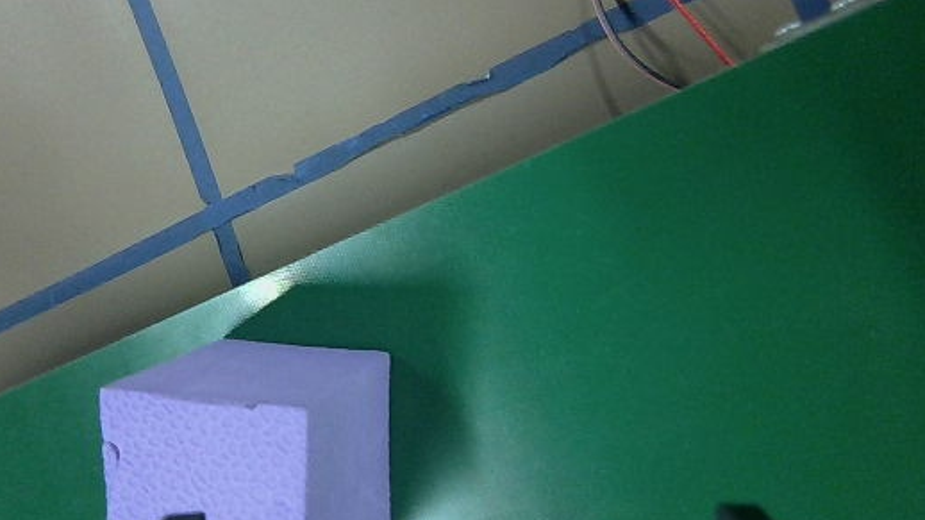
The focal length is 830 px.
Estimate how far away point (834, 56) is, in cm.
20.9
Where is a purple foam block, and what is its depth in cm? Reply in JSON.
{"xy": [249, 506], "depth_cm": 21.1}
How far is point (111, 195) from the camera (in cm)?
37.8
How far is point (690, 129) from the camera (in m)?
0.222
